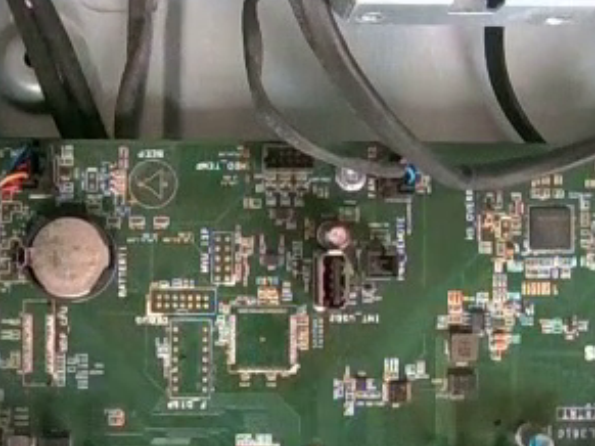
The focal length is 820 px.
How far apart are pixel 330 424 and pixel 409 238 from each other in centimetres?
5.2

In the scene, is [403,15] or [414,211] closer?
[403,15]

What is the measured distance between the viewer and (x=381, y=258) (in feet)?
0.672

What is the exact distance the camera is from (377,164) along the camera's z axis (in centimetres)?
20.5

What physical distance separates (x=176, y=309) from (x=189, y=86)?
2.44 inches

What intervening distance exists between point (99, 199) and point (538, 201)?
0.113 m

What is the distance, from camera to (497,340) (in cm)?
21.0

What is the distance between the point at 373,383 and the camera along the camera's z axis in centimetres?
20.8

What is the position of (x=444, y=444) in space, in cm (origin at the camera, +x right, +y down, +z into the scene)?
(3.7, 5.7, 20.9)

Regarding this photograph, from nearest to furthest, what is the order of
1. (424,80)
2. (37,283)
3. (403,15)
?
(403,15), (37,283), (424,80)

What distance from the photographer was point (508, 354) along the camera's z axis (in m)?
0.211

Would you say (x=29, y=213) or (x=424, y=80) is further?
(x=424, y=80)

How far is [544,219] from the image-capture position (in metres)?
0.214

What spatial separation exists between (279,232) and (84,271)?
5.0cm

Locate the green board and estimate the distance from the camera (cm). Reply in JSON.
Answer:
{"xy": [399, 365], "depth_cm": 20.9}

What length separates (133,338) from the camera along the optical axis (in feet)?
0.667

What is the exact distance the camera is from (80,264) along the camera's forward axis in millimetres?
197

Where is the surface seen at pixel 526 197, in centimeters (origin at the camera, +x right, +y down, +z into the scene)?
(5.9, -0.6, 21.4)
